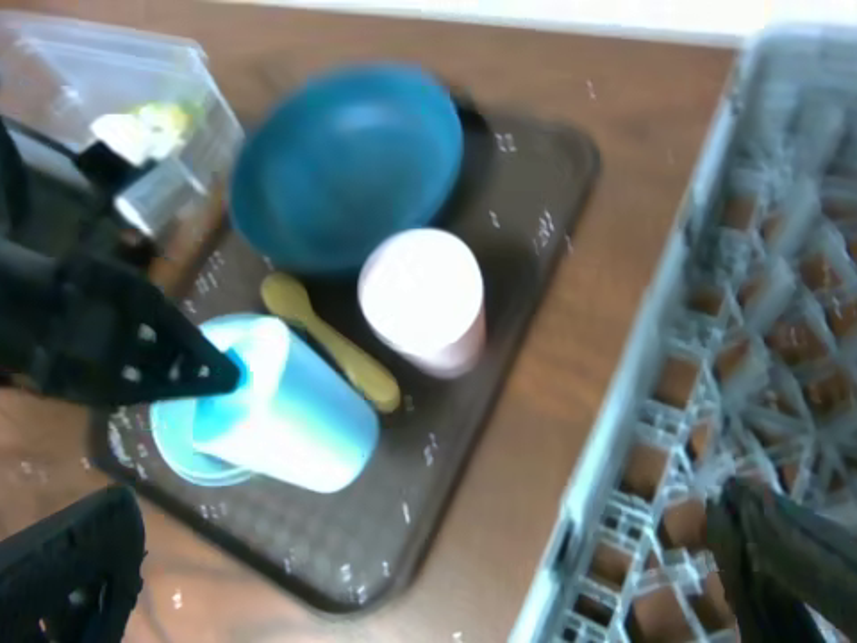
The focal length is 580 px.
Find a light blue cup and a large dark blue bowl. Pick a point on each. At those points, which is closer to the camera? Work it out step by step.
Light blue cup: pixel (288, 429), depth: about 30.6 cm
Large dark blue bowl: pixel (347, 167), depth: about 52.4 cm
Comparison: 30.6 < 52.4
Answer: light blue cup
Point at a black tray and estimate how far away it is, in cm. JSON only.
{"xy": [336, 545], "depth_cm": 39.0}
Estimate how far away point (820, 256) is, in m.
0.378
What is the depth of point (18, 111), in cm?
66.5
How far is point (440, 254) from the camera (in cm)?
37.3
